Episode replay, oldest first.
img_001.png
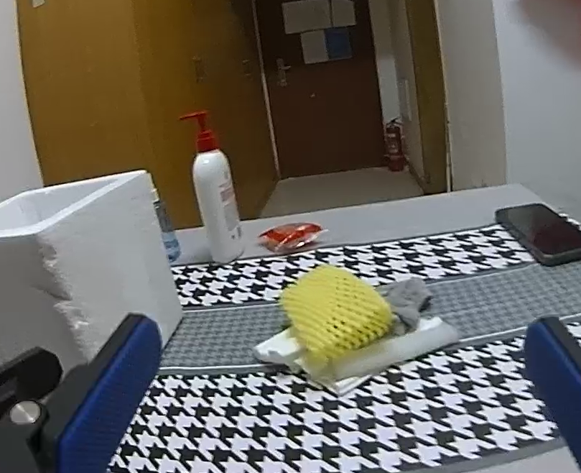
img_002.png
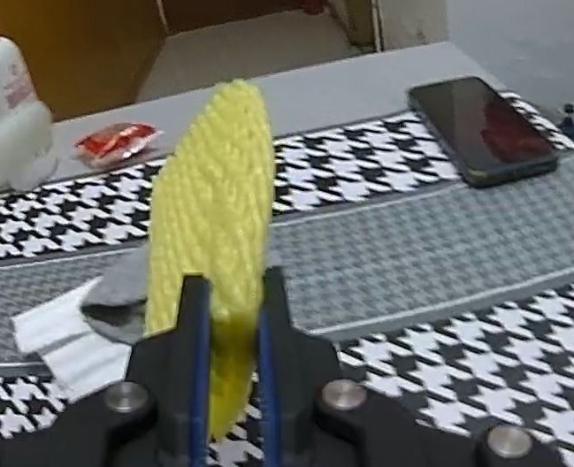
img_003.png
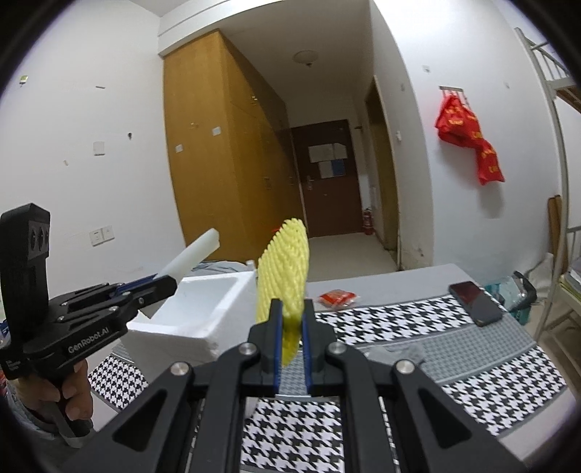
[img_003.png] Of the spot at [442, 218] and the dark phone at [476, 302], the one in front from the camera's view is the dark phone at [476, 302].
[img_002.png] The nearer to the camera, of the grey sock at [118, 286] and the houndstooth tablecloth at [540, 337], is the houndstooth tablecloth.
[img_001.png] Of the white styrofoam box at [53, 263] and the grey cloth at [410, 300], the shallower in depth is the white styrofoam box.
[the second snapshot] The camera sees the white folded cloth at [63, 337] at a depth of 1.0 feet.
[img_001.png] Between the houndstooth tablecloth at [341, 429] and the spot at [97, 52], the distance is 5.5 feet.
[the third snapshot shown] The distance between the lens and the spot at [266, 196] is 6.9 feet.
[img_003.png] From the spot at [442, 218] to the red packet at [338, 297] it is 3.7 feet.
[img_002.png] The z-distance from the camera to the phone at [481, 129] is 1.3 feet.
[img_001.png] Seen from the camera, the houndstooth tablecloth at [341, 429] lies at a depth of 0.9 feet.
